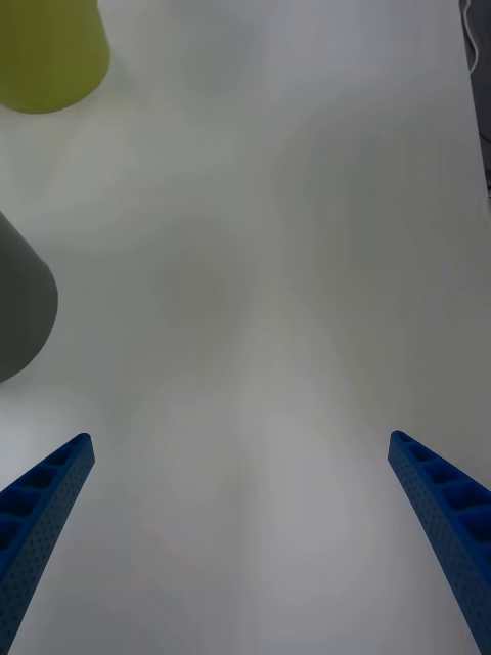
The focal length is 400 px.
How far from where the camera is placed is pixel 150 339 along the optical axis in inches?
15.39

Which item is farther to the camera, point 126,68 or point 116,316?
point 126,68

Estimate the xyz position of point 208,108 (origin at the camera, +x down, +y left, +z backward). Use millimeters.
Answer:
(-262, 43, -475)

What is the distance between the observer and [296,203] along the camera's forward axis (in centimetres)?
42.9

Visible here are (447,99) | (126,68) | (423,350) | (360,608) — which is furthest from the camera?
(126,68)

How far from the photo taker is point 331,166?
44.2cm

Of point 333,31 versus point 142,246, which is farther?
point 333,31

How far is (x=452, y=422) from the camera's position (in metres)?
0.355

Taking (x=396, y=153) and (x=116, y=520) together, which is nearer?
(x=116, y=520)

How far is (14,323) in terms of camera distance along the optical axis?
34.8 centimetres

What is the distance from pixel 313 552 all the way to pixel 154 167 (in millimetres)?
418

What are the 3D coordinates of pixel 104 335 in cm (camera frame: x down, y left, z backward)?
(0.5, 13.7, -39.4)

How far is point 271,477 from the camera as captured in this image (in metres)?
0.348

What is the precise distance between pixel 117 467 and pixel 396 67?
54.5cm

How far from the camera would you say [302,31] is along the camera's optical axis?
1.658 ft

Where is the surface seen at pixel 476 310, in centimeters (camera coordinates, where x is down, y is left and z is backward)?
(-1.8, -22.4, -38.5)

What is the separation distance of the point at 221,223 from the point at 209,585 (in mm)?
337

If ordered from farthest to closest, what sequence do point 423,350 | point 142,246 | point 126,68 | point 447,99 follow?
point 126,68 > point 447,99 > point 142,246 > point 423,350

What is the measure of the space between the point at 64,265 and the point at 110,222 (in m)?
0.067

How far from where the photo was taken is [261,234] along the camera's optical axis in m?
0.420

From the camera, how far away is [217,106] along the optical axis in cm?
47.4

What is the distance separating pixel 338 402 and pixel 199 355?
0.135 meters

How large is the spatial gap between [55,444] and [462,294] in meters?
0.411
